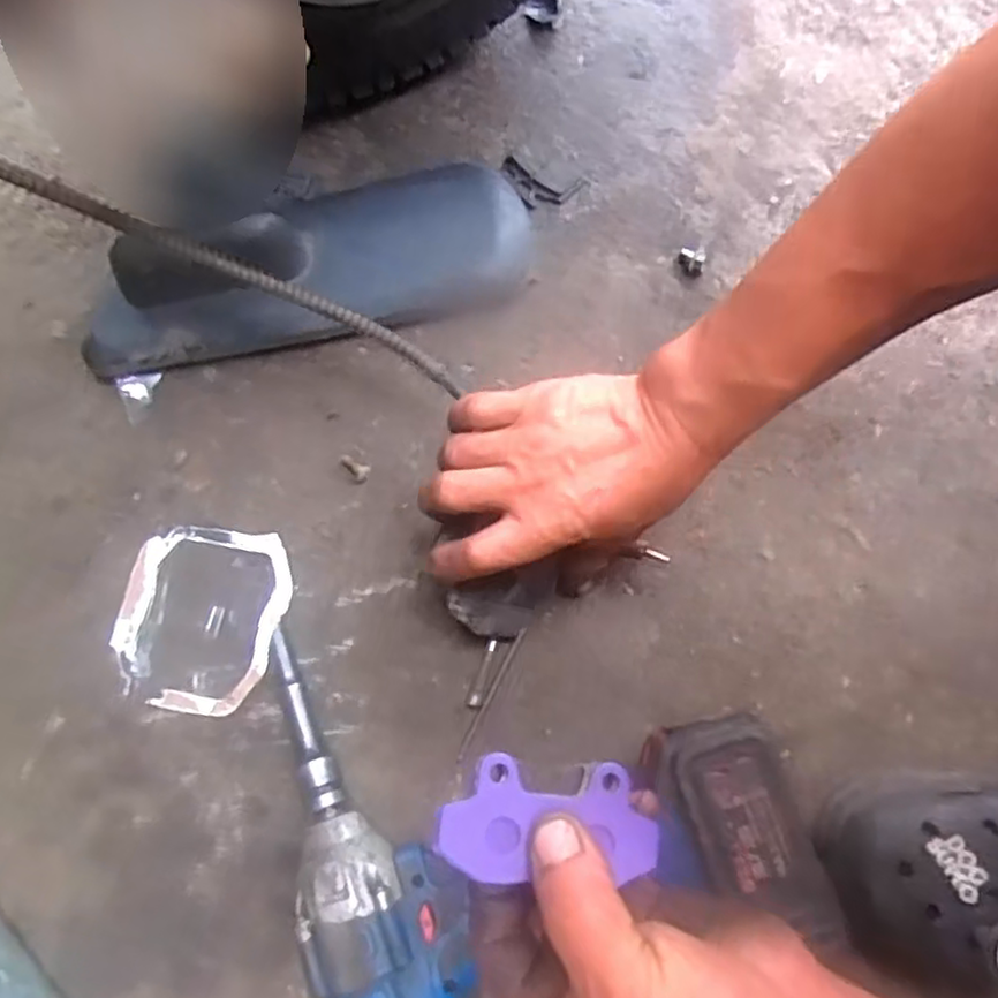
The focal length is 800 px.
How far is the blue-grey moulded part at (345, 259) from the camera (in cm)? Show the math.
Opposite edges: (90, 321), (532, 225)
Physical size: about 27.4 cm
Size in the image = sqrt((532 - 90)^2 + (321 - 225)^2) = 452 px
Distance = focal length * physical size / size in the image = 800 * 27.4 / 452 = 48.5 cm
